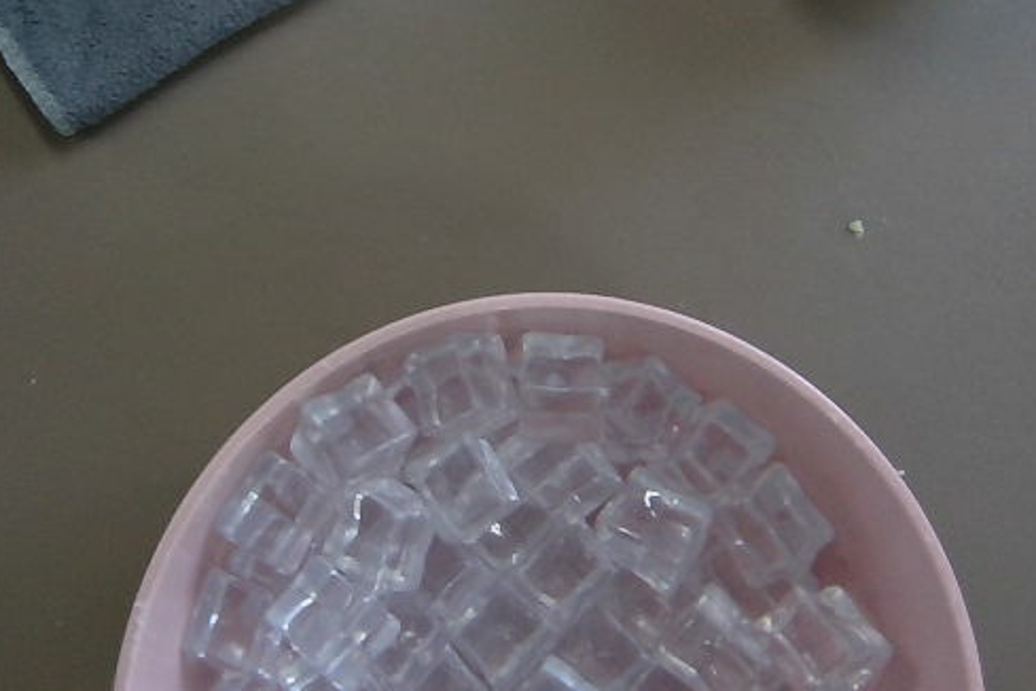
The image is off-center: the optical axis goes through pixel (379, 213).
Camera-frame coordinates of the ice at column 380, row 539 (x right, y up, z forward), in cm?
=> (0.0, -8.6, 25.8)
